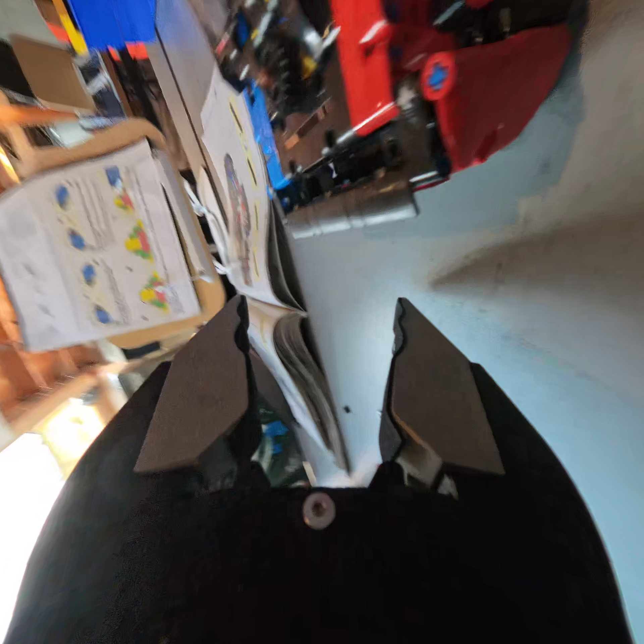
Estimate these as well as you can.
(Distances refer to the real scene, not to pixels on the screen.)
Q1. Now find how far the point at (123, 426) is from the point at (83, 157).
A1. 57.8cm.

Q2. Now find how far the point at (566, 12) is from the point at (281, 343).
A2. 27.3cm.

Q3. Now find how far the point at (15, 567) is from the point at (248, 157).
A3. 709.2cm.

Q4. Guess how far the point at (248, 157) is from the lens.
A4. 28.6cm.

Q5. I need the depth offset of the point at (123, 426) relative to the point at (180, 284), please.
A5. -38.6cm.

